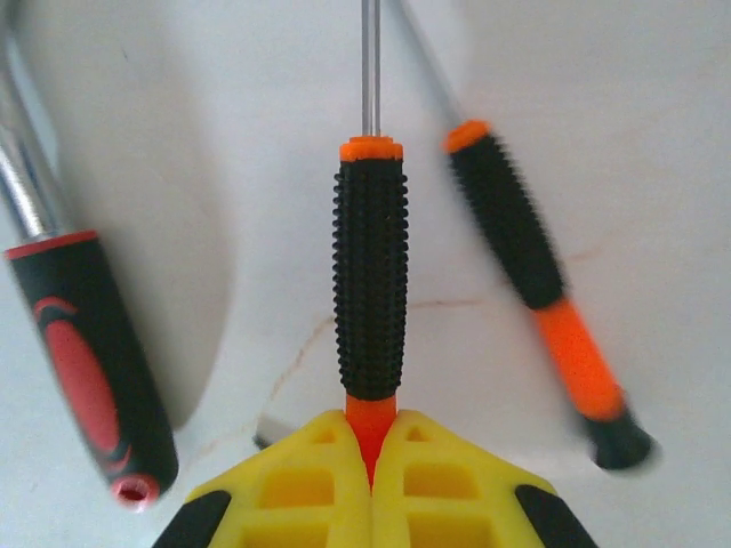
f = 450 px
**Guess how far the spot at (444,324) is from the lens.
(A) 20.1 cm (B) 11.5 cm**
(B) 11.5 cm

**What's the distance from my viewpoint to the spot at (401,414)?
(A) 18.7 cm (B) 4.2 cm (C) 39.4 cm (D) 8.9 cm**
(D) 8.9 cm

**Determine the distance from the held screwdriver at (370,274) to the red-and-black handle at (91,365).
(A) 6.5 cm (B) 14.3 cm**
(A) 6.5 cm

**Estimate the distance from the camera to the held screwdriver at (370,274).
(A) 8.0 cm (B) 15.4 cm**
(A) 8.0 cm

**distance camera the red-and-black handle at (91,365)
(A) 9.6 cm (B) 15.2 cm**
(A) 9.6 cm

